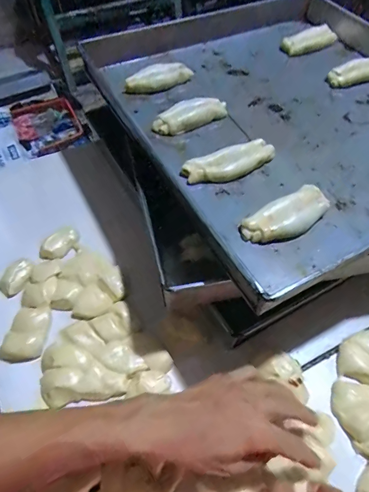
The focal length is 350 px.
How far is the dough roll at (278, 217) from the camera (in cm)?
38.9
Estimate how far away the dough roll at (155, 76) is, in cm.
52.8
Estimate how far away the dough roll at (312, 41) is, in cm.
60.7
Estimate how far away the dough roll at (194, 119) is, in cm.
47.9
